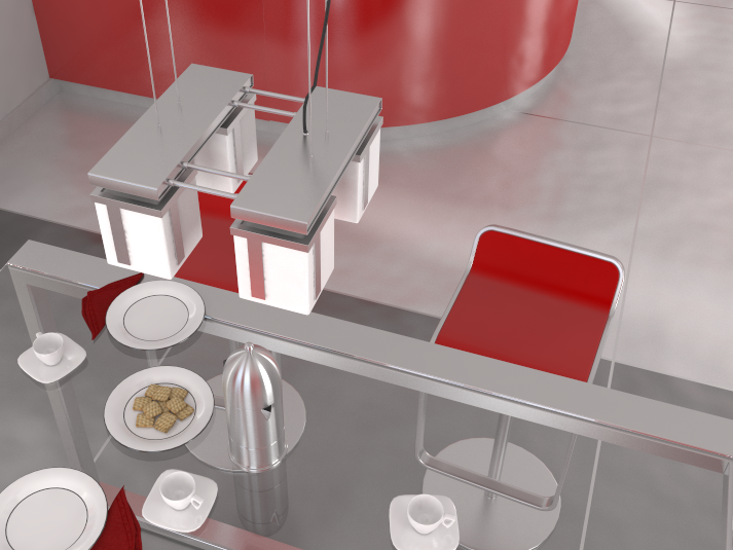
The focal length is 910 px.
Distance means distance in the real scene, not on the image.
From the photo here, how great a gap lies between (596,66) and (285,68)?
177 centimetres

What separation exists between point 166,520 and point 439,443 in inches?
20.7

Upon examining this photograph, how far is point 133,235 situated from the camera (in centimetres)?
119

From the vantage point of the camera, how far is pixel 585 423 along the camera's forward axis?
180cm

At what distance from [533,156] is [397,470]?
2.75 m

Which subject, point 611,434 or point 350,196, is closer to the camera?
point 350,196

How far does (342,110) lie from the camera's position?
4.14 ft

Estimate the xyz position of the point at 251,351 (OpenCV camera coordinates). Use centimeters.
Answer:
(-20, 13, 154)

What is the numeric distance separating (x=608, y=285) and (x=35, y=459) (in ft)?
4.80

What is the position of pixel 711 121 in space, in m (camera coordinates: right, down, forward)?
(1.65, -0.73, 4.44)

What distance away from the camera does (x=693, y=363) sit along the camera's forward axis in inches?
129

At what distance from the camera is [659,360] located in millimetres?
3291

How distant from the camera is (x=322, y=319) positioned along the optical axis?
1.99 metres

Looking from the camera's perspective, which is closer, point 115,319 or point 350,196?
point 350,196

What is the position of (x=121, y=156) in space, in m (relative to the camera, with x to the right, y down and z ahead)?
(-0.32, -0.15, 1.17)

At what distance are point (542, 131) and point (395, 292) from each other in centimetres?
134

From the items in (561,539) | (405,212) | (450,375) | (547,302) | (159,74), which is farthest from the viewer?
(159,74)

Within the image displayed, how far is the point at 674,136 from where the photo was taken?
4.35m

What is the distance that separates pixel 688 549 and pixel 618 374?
167 centimetres

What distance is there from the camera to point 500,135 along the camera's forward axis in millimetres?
4327

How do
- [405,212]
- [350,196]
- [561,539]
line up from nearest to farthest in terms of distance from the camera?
[350,196], [561,539], [405,212]

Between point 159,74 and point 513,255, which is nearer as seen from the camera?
point 513,255

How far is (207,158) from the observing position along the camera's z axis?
1.33 meters
